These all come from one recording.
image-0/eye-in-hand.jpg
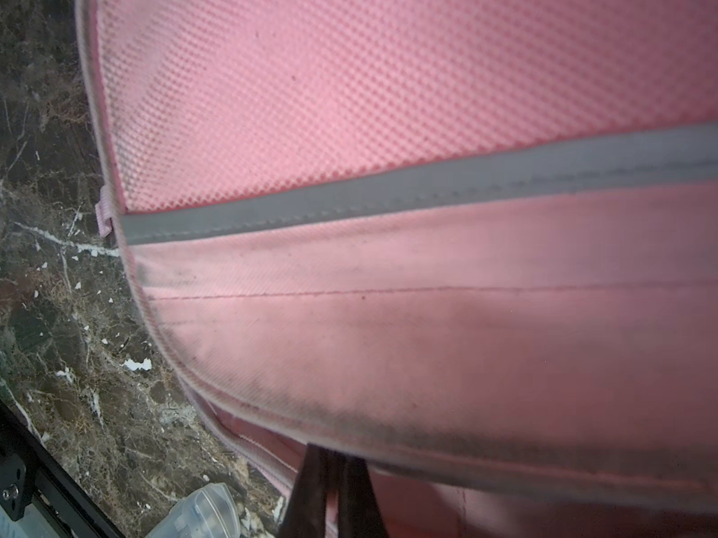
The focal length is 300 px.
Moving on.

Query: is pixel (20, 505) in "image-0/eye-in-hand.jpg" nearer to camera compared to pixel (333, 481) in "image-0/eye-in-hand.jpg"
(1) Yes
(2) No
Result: 2
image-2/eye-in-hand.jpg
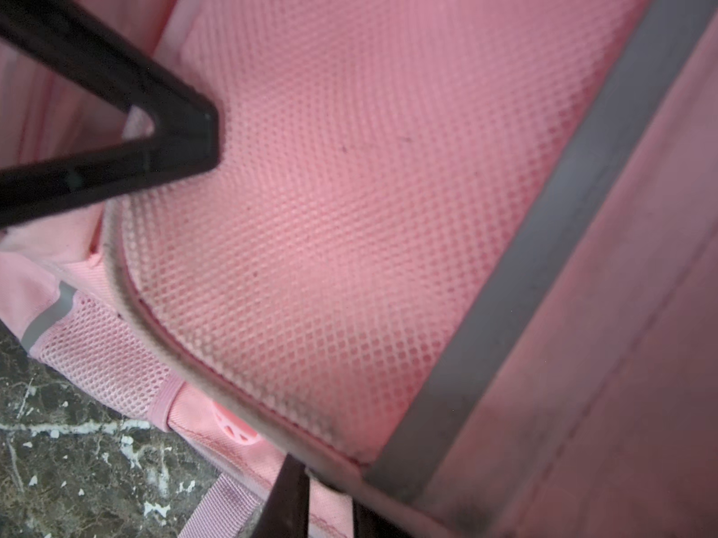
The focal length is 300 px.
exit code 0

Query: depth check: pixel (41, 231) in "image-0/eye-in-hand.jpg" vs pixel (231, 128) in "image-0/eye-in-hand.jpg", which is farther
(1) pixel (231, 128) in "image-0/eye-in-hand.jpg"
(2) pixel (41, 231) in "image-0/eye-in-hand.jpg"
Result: 2
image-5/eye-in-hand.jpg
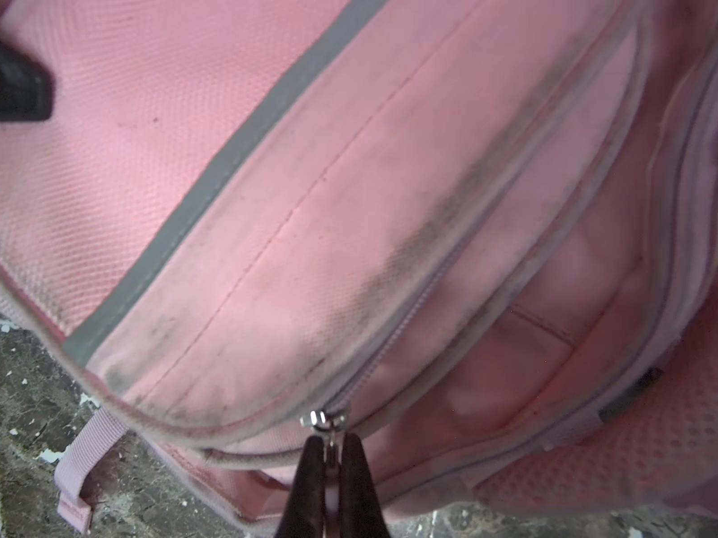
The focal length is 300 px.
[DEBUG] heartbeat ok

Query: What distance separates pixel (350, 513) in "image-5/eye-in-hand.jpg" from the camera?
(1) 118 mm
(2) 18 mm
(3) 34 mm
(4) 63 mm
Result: 4
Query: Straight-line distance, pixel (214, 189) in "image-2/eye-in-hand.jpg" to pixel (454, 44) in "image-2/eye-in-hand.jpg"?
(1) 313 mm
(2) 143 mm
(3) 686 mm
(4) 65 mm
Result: 4
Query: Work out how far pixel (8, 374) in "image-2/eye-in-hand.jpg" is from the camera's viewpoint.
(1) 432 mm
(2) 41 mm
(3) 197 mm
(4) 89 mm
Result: 3
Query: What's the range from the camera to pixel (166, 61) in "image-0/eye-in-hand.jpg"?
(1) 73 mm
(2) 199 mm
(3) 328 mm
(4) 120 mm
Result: 1
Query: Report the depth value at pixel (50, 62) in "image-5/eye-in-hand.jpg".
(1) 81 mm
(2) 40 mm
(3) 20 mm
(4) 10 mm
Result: 1
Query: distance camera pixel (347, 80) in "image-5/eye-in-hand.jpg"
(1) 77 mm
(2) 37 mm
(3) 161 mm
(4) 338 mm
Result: 1
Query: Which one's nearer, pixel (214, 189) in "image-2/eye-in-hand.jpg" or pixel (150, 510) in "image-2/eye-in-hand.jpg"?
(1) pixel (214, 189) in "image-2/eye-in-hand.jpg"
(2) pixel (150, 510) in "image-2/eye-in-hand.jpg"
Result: 1
